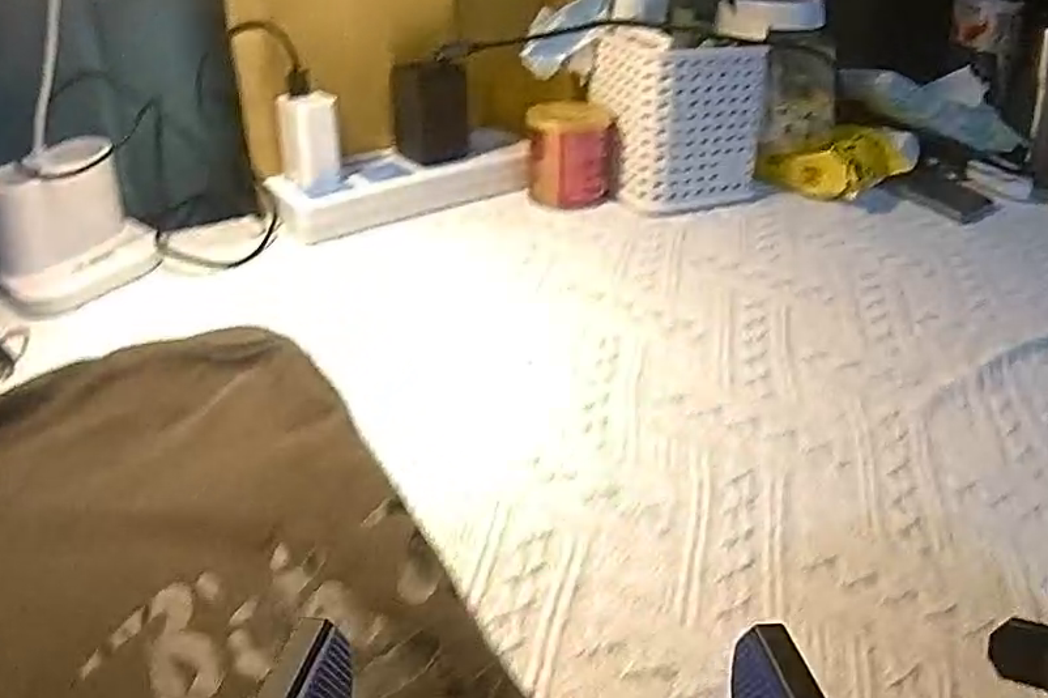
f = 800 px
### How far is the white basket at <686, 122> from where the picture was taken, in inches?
18.8 in.

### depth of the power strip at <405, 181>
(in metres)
0.488 m.

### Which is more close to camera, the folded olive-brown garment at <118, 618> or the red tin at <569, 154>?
The folded olive-brown garment.

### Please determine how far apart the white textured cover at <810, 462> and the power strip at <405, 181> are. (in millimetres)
311 mm.

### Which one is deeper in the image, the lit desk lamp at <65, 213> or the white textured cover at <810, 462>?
The lit desk lamp.

